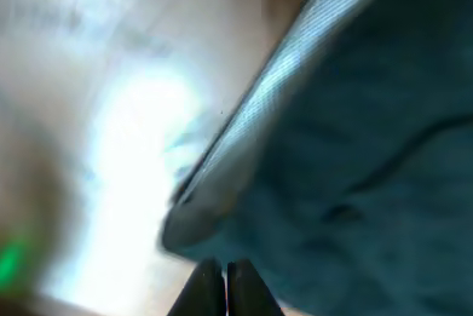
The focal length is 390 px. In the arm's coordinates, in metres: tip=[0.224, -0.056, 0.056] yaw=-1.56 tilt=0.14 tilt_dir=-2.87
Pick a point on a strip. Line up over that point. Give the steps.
Strip: pixel (259, 115)
Spot straight below the gripper: (217, 129)
Gap right in the picture ≈ 0.015 m
Gap up in the picture ≈ 0.008 m
Picture right, in the arm's axes = (cos(yaw), sin(yaw)) = (cos(-1.56), sin(-1.56)) = (0.011, -1.000)
Picture up, in the arm's axes = (-sin(yaw), cos(yaw)) = (1.000, 0.011)
Move = gap right × picture right + gap up × picture up = 0.015 × (0.011, -1.000) + 0.008 × (1.000, 0.011) = (0.008, -0.015) m
New position = tip + move = (0.224, -0.056) + (0.008, -0.015) = (0.232, -0.071) m
Length of the move = √(0.008² + (-0.015)²) = 0.017 m
Already lined up (within 0.02 m)? 0.017 < 0.02, so yes
